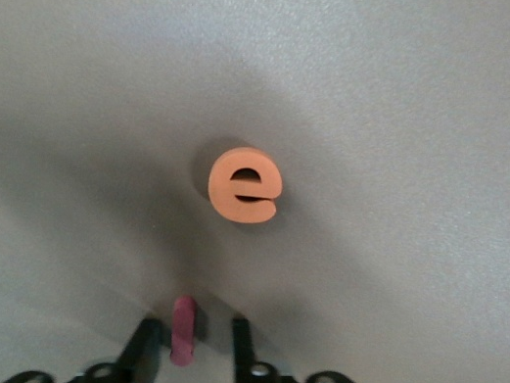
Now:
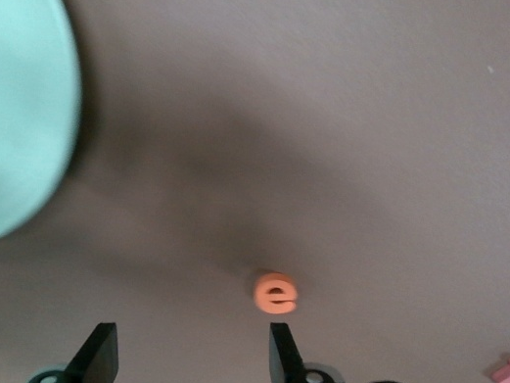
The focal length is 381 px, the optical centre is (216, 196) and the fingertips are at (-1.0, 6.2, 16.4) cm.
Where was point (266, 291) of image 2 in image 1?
[231, 174]
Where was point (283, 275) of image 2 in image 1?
[259, 151]
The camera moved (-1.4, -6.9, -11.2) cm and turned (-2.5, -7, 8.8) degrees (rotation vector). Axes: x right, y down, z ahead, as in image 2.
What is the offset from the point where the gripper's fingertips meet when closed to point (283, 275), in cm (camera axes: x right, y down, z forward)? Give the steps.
In image 1: (259, 151)
Lens distortion: small
With the camera's turn undone = (259, 151) rotated by (2.5, 7, -8.8) degrees = (298, 123)
Parallax in y = 123 - 275 = -152 px
Pixels from centre = 123 - 196 = -73 px
Depth = (focal length × move down - pixels from centre × move ahead) / parallax = (381 × (-6.9) - (-73) × (-11.2)) / (-152) = (-2628.9 - 817.6) / (-152) = -3446.5 / (-152) = 22.7 cm
Right of the camera = (x - centre x) × depth / focal length = (283 - 216) × 22.7 / 381 = 4.0 cm
Down from the camera = (y - centre y) × depth / focal length = (275 - 196) × 22.7 / 381 = 4.7 cm
From the fingertips = (right, down, depth) - fingertips = (4.0, 4.7, 22.7) - (-1.0, 6.2, 16.4) = (5.0, -1.5, 6.3) cm
Would closing now pinch that exact spot? no
